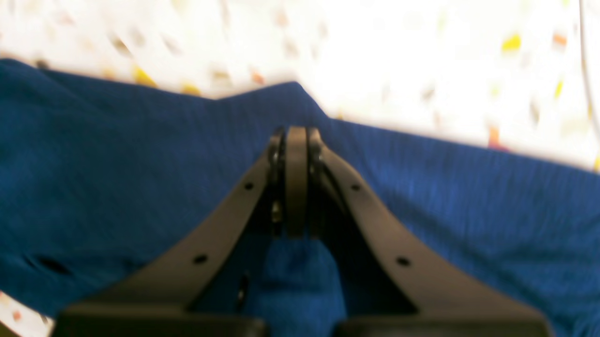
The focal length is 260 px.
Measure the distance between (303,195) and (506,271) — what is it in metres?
0.13

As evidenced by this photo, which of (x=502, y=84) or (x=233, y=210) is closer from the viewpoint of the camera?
(x=233, y=210)

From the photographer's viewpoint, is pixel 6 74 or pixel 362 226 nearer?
pixel 362 226

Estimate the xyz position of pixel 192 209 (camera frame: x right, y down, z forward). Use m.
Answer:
(-0.060, 0.023, 0.143)

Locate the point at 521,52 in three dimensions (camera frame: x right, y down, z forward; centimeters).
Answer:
(10.6, -5.6, 12.1)

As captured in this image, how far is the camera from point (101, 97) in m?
0.14

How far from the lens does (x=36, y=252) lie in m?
0.14

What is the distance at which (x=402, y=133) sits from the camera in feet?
0.43

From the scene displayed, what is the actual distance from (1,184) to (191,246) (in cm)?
17.0

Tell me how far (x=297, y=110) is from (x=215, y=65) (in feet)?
0.16

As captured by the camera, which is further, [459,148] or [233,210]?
[459,148]

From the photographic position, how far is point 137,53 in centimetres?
13.5

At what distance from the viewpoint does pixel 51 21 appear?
0.14 metres

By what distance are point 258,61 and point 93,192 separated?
0.392 ft

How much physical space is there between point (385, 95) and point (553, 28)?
0.271 ft

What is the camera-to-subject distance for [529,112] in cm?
12.6

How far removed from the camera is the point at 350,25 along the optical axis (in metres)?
0.12

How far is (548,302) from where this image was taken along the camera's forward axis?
13.9 centimetres

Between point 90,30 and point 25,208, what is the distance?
106mm

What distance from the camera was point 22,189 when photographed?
5.73 inches

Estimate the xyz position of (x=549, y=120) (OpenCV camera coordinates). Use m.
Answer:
(0.123, -0.024, 0.126)
